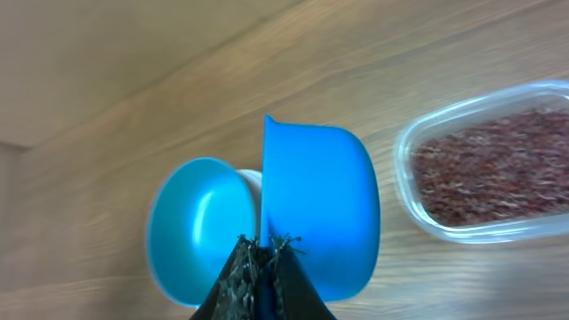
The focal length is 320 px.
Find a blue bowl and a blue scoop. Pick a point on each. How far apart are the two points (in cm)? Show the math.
Blue bowl: pixel (202, 210), depth ≈ 44.9 cm
Blue scoop: pixel (319, 190), depth ≈ 11.4 cm
Gap across the image ≈ 13.9 cm
Depth gap = 44.9 − 11.4 = 33.5 cm
Total distance = √(gap across the image² + depth gap²) = √(13.9² + 33.5²) = 36.3 cm
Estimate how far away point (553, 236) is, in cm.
28.4
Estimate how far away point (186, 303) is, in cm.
35.4
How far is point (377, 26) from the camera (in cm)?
43.3
